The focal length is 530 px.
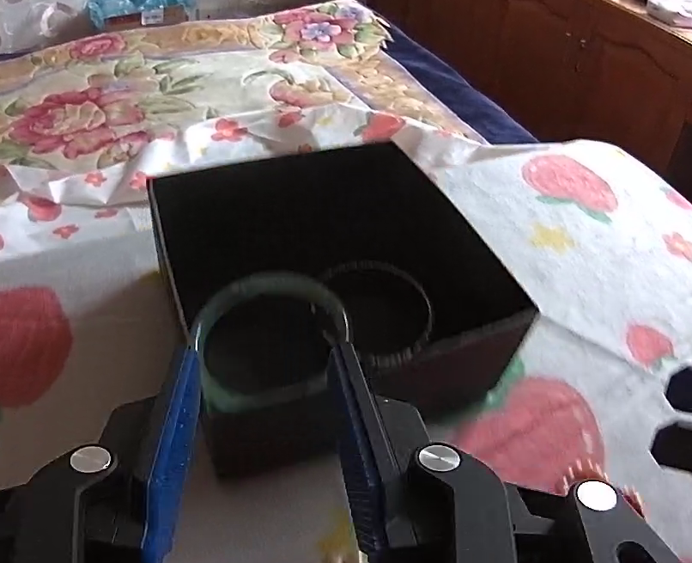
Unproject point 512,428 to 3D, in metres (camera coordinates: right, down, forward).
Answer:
(0.075, 0.066, 0.222)

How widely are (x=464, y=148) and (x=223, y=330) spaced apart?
0.561 metres

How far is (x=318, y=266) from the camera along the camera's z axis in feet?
0.928

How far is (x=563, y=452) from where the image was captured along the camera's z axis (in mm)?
214

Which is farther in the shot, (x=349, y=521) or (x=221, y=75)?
(x=221, y=75)

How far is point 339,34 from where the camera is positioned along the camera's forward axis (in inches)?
48.34

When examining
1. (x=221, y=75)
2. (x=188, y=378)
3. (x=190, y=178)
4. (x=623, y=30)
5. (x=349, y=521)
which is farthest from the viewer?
(x=623, y=30)

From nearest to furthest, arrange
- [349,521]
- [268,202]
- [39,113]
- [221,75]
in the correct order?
[349,521] → [268,202] → [39,113] → [221,75]

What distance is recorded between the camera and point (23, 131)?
83.7 centimetres

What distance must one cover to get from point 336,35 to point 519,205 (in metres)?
1.058

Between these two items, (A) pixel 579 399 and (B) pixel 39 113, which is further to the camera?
(B) pixel 39 113

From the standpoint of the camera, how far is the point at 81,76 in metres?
0.999

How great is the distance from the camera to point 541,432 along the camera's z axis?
22.1 cm

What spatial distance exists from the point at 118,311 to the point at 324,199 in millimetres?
118

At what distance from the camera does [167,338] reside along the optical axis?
234mm

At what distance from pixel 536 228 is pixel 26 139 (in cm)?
89.0

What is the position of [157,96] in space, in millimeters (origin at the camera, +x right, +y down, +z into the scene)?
(-372, -368, 962)

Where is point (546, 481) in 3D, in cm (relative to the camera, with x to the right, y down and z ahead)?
(8.8, 8.6, 20.4)

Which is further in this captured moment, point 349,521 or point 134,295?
point 134,295

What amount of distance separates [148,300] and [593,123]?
1.437m

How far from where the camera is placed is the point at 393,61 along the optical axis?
3.843 ft

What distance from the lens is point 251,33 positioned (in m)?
1.200

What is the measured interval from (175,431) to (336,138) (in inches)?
30.08
